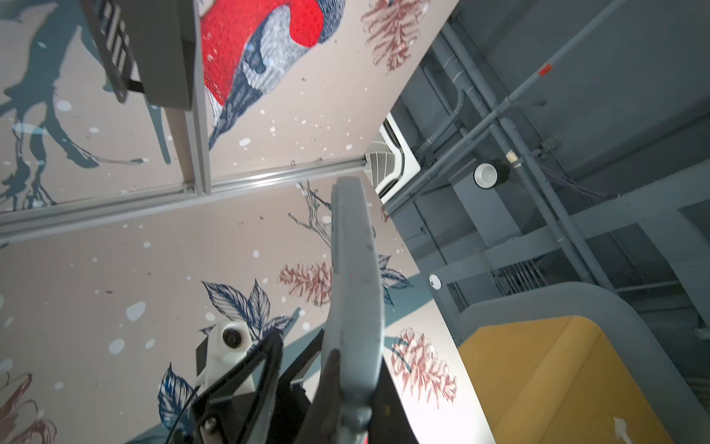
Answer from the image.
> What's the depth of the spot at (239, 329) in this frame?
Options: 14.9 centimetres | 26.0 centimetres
26.0 centimetres
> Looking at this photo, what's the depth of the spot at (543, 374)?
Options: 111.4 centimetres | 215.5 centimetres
111.4 centimetres
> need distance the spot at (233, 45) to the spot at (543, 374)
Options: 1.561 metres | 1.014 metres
1.561 metres
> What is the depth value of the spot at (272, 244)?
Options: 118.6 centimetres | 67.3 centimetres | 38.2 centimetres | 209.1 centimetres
67.3 centimetres
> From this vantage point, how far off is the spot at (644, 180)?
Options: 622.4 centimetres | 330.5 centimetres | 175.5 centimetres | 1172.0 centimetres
175.5 centimetres
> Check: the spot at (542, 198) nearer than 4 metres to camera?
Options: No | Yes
Yes
